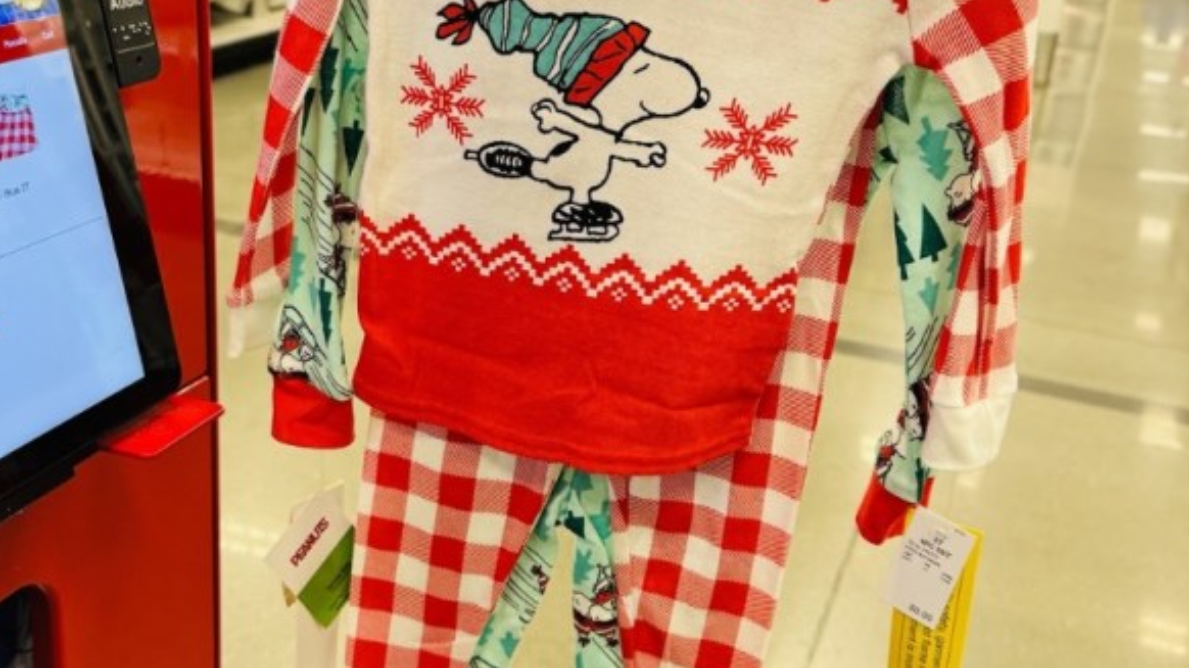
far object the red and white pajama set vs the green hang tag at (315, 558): the green hang tag
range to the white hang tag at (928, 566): 90.6 cm
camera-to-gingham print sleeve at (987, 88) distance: 81.4 cm
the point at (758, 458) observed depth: 93.5 cm
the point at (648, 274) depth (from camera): 88.4 cm
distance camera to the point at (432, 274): 92.1 cm
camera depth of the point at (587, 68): 86.4 cm
